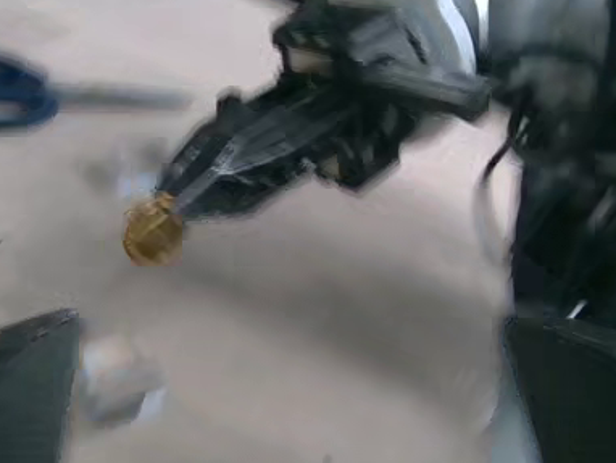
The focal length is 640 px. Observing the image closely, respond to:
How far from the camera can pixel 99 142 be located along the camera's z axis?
0.367 m

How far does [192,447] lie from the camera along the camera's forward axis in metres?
0.235

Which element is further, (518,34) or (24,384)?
(518,34)

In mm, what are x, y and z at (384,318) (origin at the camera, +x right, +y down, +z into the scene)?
(40, 47, 344)

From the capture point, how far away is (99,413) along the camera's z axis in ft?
0.752

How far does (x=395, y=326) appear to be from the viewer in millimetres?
343

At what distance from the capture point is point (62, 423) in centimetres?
8.6

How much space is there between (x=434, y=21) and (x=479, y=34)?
47 mm

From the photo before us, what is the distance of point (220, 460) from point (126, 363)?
0.172 feet

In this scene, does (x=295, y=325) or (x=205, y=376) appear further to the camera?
(x=295, y=325)

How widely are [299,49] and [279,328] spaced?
138 mm

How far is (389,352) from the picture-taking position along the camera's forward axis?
12.80 inches

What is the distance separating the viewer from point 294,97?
8.66 inches

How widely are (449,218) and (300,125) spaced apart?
26.6cm

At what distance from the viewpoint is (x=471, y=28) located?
0.850 feet

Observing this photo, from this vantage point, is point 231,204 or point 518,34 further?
point 518,34

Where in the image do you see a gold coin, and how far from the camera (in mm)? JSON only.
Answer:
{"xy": [150, 233], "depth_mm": 188}

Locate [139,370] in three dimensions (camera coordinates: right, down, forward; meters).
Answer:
(-0.066, 0.054, 0.243)
